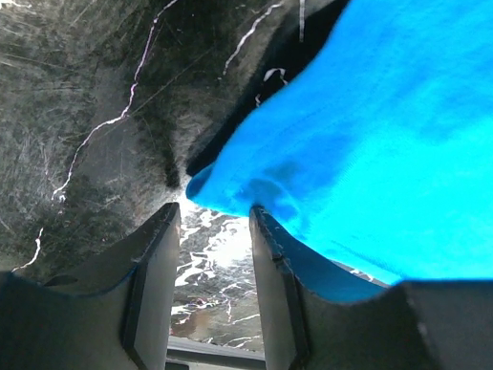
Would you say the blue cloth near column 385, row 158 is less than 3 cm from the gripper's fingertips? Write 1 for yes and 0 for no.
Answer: 0
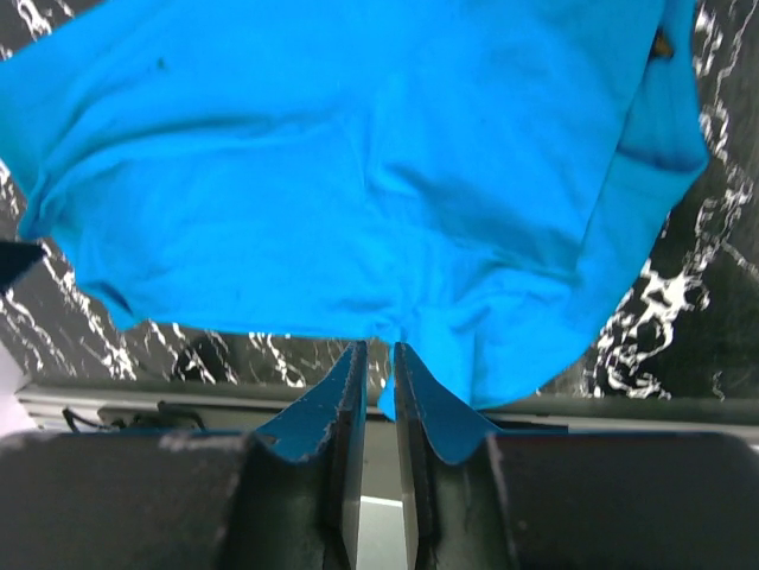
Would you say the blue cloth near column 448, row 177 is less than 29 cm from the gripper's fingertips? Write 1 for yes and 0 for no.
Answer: 1
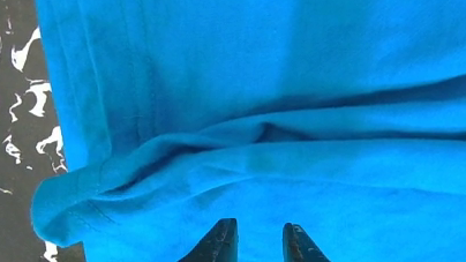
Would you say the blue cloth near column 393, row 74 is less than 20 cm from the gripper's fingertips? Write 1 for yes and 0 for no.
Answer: 1
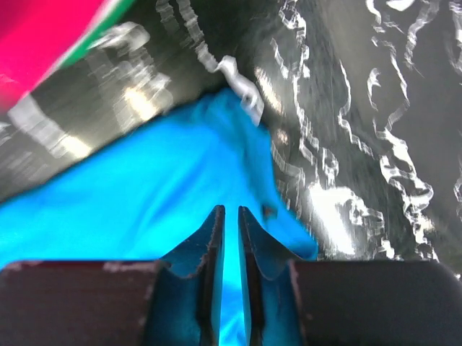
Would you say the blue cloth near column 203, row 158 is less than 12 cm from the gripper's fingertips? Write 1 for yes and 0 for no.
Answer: 1
